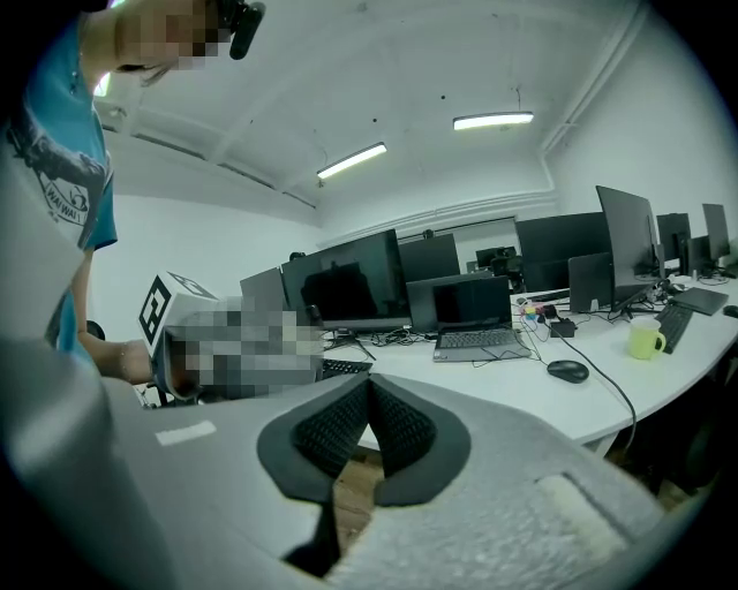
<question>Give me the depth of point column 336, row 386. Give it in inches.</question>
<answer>3.4 in</answer>
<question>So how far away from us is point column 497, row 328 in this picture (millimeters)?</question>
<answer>602 mm</answer>
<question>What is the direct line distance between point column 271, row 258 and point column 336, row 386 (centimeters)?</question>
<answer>321.5 cm</answer>
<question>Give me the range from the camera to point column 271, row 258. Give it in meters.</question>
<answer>2.775 m</answer>
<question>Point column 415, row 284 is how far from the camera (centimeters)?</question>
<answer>76.6 cm</answer>
